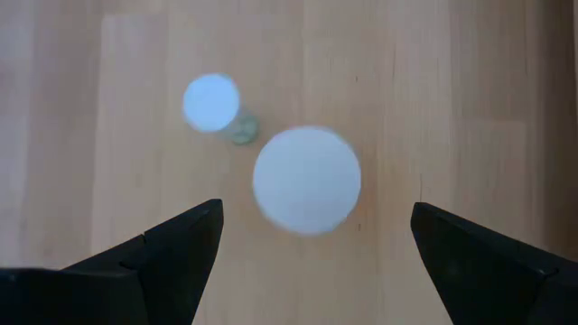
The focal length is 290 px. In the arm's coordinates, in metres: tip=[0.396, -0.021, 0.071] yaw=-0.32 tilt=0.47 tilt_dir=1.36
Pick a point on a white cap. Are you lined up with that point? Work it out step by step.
White cap: pixel (308, 171)
Where the gripper would land: (317, 214)
Error right in the picture ≈ -0.003 m
Error up in the picture ≈ 0.018 m
Picture right, in the arm's axes = (cos(yaw), sin(yaw)) = (cos(-0.32), sin(-0.32)) = (0.949, -0.315)
Picture up, in the arm's axes = (-sin(yaw), cos(yaw)) = (0.315, 0.949)
Move = error right × picture right + error up × picture up = -0.003 × (0.949, -0.315) + 0.018 × (0.315, 0.949) = (0.003, 0.018) m
New position = tip + move = (0.396, -0.021) + (0.003, 0.018) = (0.399, -0.003) m
Length of the move = √(0.003² + 0.018²) = 0.018 m
Lined up (within 0.02 m)? 0.018 < 0.02, so yes
